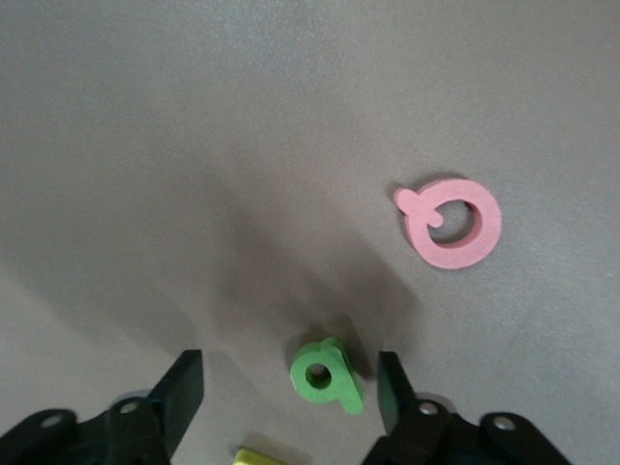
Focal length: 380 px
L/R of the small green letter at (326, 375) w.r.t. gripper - Right.
